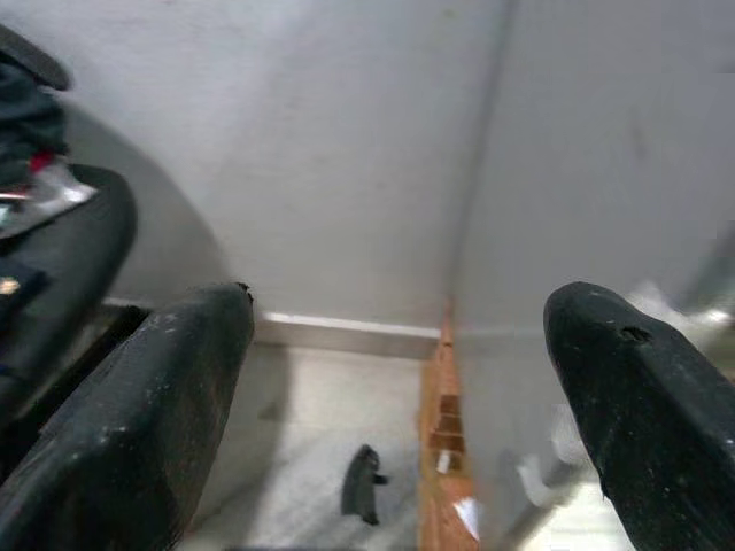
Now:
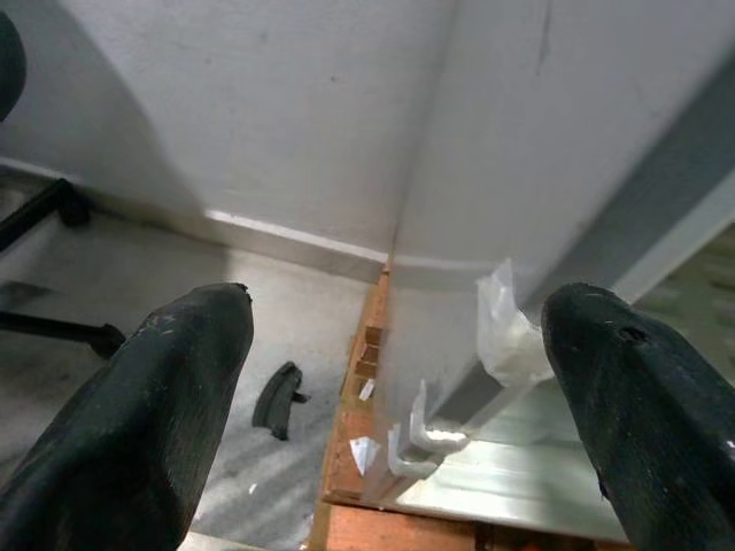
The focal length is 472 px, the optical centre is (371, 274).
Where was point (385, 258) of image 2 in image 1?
[438, 334]
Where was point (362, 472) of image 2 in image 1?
[474, 533]
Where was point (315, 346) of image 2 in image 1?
[384, 426]
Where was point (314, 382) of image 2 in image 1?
[391, 462]
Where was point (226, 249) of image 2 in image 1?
[286, 348]
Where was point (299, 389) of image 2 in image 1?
[378, 471]
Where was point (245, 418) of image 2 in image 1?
[332, 508]
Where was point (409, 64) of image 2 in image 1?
[449, 166]
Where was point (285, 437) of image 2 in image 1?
[375, 521]
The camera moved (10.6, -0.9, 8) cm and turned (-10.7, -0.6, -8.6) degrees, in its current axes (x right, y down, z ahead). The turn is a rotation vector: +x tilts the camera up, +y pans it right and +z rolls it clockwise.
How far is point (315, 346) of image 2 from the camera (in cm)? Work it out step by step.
Match in image 1: (384, 426)
Lens distortion: small
With the camera's turn undone = (384, 426) rotated by (10.7, 0.6, 8.6) degrees = (373, 334)
Parallax in x = 373 - 315 = 58 px
Pixels from centre = 373 - 371 = 2 px
Depth = (focal length × move right - pixels from centre × move ahead) / parallax = (472 × 10.6 - 2 × 8) / 58 = (5003.2 - 16) / 58 = 4987.2 / 58 = 86.0 cm
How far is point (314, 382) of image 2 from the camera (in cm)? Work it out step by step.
Match in image 1: (391, 462)
Lens distortion: small
With the camera's turn undone = (391, 462) rotated by (10.7, 0.6, 8.6) degrees = (374, 367)
Parallax in x = 374 - 314 = 60 px
Pixels from centre = 374 - 371 = 3 px
Depth = (focal length × move right - pixels from centre × move ahead) / parallax = (472 × 10.6 - 3 × 8) / 60 = (5003.2 - 24) / 60 = 4979.2 / 60 = 83.0 cm
